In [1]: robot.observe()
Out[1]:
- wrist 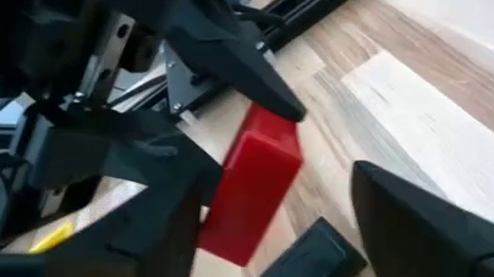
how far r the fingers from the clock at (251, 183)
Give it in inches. about 0.4 inches
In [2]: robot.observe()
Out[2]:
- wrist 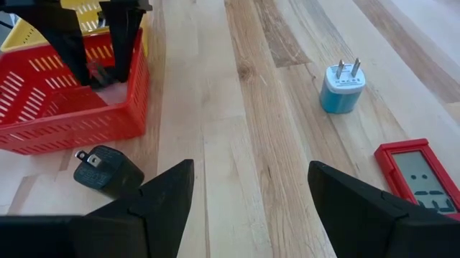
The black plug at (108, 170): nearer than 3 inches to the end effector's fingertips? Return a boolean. false
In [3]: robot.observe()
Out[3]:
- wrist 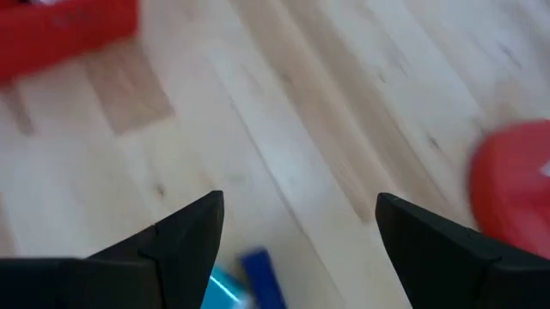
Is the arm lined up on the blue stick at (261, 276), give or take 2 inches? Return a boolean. false
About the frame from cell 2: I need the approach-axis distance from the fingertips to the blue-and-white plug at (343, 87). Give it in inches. about 3.8 inches
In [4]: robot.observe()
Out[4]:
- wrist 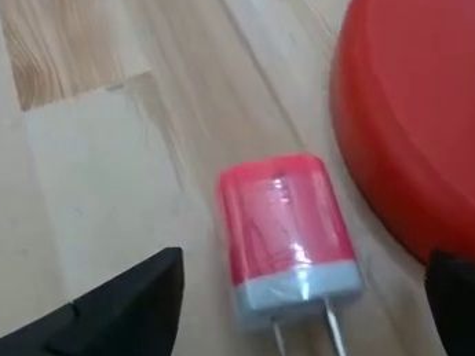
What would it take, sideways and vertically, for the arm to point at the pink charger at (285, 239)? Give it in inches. left by 0.2 inches and up by 0.5 inches
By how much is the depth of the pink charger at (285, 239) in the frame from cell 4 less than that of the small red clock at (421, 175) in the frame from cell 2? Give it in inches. 2.8 inches
